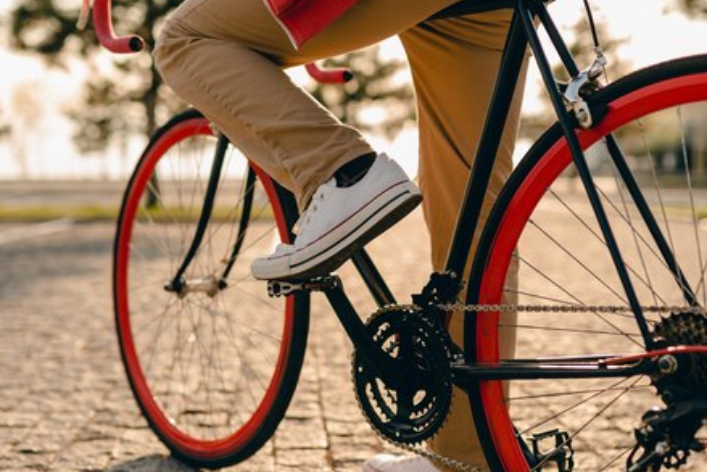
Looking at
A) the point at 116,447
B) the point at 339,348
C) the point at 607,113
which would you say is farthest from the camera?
the point at 339,348

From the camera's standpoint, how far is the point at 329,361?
16.5ft

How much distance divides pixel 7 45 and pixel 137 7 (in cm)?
387

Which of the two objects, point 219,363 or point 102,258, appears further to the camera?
point 102,258

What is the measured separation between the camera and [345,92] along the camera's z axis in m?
32.0

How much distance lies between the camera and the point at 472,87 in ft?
8.25

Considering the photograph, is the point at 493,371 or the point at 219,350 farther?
the point at 219,350

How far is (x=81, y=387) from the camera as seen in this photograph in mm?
4389

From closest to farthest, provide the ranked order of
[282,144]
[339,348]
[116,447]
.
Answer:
[282,144] → [116,447] → [339,348]

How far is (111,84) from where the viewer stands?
2999 centimetres

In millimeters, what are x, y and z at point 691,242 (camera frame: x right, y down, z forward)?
(3917, 75, 12056)

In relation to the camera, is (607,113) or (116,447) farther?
(116,447)

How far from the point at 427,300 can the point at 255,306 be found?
462 centimetres

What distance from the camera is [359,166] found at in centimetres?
226

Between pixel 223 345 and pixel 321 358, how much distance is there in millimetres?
504

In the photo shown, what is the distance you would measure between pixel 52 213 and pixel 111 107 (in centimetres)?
1201

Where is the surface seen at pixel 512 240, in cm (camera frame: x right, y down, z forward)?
(33, 1, 215)

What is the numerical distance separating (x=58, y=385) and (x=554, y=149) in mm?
3007

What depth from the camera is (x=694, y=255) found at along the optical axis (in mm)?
10692

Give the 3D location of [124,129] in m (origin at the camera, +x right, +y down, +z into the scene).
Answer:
(-9.82, -4.57, 44.48)

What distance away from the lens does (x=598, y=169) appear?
2.31 m

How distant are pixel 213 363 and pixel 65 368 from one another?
110cm

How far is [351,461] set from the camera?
129 inches
